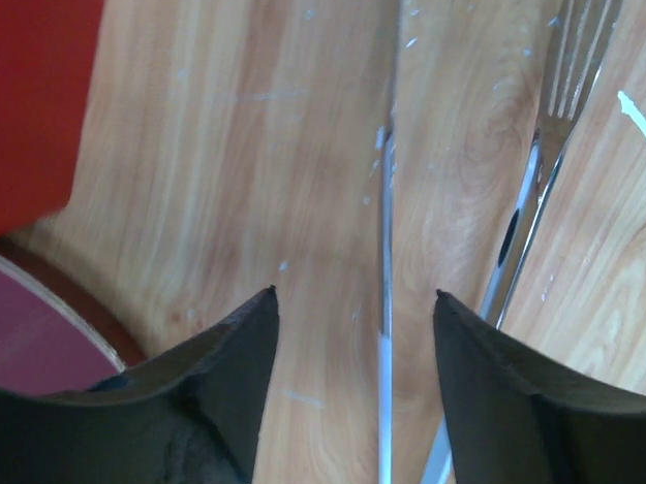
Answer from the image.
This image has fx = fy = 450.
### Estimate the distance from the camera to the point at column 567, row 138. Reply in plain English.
The camera is 17.6 cm from the point at column 567, row 138.

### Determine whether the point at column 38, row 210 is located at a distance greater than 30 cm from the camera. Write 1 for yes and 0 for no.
0

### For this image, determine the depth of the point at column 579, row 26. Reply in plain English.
Roughly 16.3 cm from the viewpoint.

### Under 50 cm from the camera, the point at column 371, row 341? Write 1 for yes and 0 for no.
1

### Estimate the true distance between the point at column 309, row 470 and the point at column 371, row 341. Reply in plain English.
Around 8.5 cm.

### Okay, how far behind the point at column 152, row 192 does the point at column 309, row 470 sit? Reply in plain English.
Looks like 4.0 cm.

